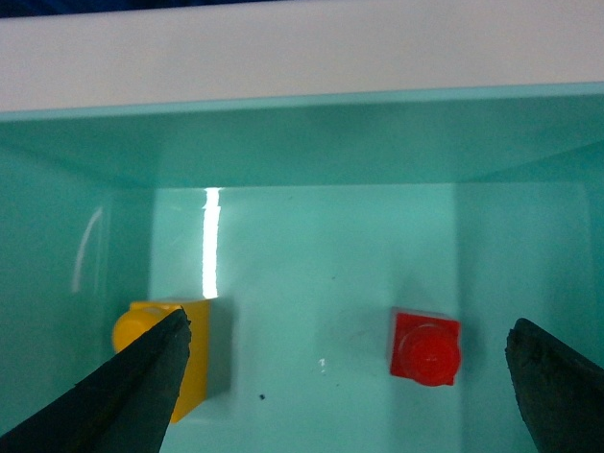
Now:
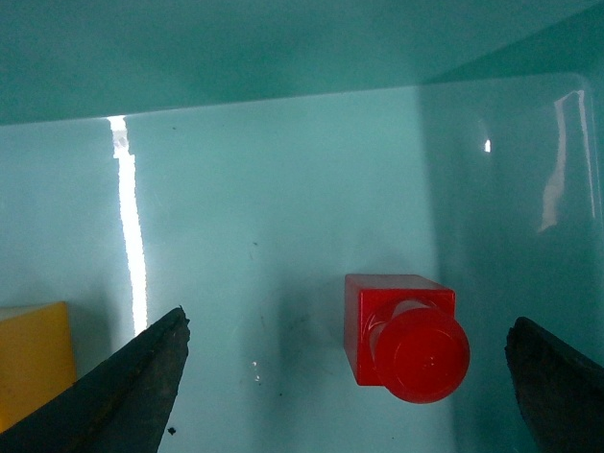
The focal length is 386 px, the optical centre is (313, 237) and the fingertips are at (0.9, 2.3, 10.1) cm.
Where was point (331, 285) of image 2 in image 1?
[382, 313]
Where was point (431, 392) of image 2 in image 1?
[434, 376]
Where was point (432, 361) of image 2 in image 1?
[436, 358]
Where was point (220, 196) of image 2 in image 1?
[313, 244]
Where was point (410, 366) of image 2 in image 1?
[421, 359]
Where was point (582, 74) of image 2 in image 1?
[581, 183]
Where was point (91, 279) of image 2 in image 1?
[227, 288]
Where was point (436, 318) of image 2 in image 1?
[443, 334]
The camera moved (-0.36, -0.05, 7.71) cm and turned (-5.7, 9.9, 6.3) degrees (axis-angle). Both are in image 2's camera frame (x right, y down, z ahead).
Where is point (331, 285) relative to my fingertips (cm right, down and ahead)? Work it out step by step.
Same point in image 1: (382, 313)
Lens distortion: small
Corrected for the turn = (382, 313) rotated by (5.7, -9.9, -6.3) degrees = (320, 269)
Disparity in y = 269 - 285 = -16 px
Pixels from centre = 269 - 237 = 32 px
Depth = (focal length * move down - pixels from centre * move ahead) / disparity = (386 * (-0.05) - 32 * 7.71) / (-16) = (-19.3 - 246.72) / (-16) = -266.02 / (-16) = 16.6 cm
Right of the camera = (x - centre x) * depth / focal length = (331 - 313) * 16.6 / 386 = 0.8 cm
Down from the camera = (y - centre y) * depth / focal length = (285 - 237) * 16.6 / 386 = 2.1 cm
From the fingertips = (right, down, depth) - fingertips = (0.8, 2.1, 16.6) - (0.9, 2.3, 10.1) = (-0.1, -0.2, 6.5) cm
Is that point where the fingertips would close? no
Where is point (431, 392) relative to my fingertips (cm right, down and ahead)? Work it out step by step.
Same point in image 1: (434, 376)
Lens distortion: small
Corrected for the turn = (434, 376) rotated by (5.7, -9.9, -6.3) degrees = (373, 320)
Disparity in y = 320 - 392 = -72 px
Pixels from centre = 320 - 237 = 83 px
Depth = (focal length * move down - pixels from centre * move ahead) / disparity = (386 * (-0.05) - 83 * 7.71) / (-72) = (-19.3 - 639.93) / (-72) = -659.23 / (-72) = 9.2 cm
Right of the camera = (x - centre x) * depth / focal length = (431 - 313) * 9.2 / 386 = 2.8 cm
Down from the camera = (y - centre y) * depth / focal length = (392 - 237) * 9.2 / 386 = 3.7 cm
From the fingertips = (right, down, depth) - fingertips = (2.8, 3.7, 9.2) - (0.9, 2.3, 10.1) = (1.9, 1.4, -0.9) cm
Is that point where the fingertips would close? yes
